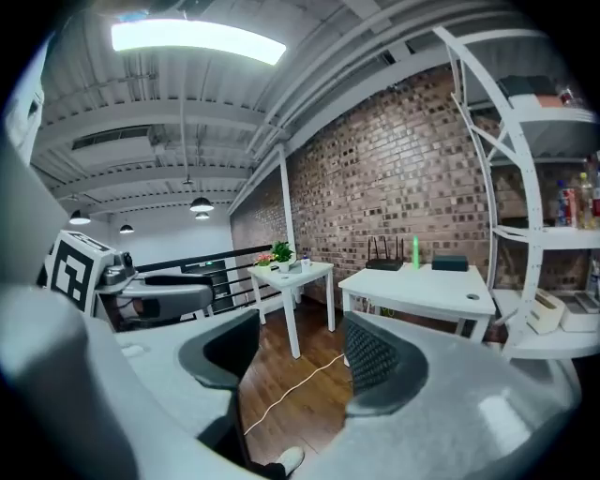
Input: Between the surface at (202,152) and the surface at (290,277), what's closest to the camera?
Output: surface at (290,277)
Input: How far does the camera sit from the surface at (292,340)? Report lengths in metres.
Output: 0.98
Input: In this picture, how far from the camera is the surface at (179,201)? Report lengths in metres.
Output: 3.52
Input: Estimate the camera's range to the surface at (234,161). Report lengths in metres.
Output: 2.72
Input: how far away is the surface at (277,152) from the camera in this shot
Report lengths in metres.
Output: 2.01
